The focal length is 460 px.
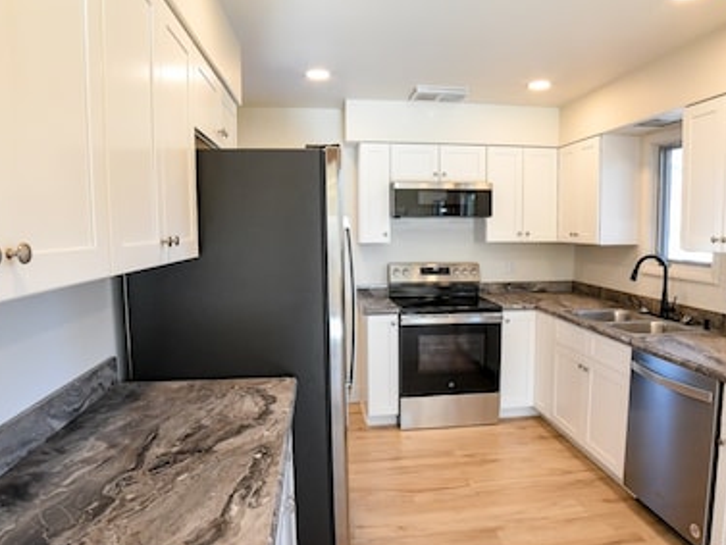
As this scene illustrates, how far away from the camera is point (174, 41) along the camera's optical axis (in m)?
1.50

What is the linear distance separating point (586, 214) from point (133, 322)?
309 cm

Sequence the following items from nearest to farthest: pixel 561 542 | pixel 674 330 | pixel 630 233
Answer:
pixel 561 542
pixel 674 330
pixel 630 233

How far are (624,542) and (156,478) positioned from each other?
221 centimetres

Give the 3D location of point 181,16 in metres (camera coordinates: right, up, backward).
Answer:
(-0.58, 0.83, -1.54)

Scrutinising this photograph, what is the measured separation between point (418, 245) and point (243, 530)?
3205 mm

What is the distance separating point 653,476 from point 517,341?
1.36m

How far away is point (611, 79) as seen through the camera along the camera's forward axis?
3050 millimetres

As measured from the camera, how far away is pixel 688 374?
2.00 m

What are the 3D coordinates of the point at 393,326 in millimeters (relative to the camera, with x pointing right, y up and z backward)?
(245, -405, -3455)

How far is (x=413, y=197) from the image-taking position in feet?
11.7

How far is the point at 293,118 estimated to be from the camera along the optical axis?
3891 mm

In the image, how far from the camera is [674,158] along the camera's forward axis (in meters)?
3.12

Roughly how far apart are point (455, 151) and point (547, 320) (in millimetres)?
1512

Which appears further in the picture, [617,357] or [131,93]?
[617,357]

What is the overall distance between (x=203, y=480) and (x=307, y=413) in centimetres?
75

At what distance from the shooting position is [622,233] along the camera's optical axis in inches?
130

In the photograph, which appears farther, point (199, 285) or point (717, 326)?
point (717, 326)

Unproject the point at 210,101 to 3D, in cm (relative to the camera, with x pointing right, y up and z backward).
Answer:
(-64, 73, -199)

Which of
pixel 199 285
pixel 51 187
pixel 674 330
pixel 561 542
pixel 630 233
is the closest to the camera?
pixel 51 187

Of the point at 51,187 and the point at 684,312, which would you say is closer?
the point at 51,187

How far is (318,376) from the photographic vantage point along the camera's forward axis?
1.88 m

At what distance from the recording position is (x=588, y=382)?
286 cm
